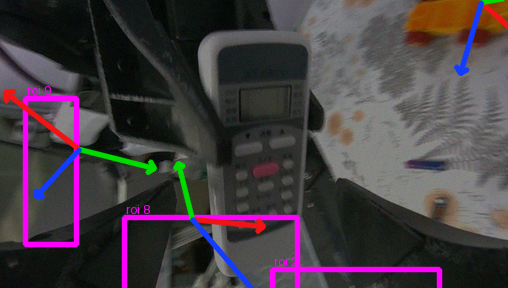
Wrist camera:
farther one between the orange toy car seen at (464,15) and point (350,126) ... Point (350,126).
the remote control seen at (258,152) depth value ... 5.4 inches.
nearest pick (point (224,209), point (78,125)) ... Point (224,209).
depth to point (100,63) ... 5.6 inches.
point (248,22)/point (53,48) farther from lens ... Point (53,48).
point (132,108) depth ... 6.0 inches.
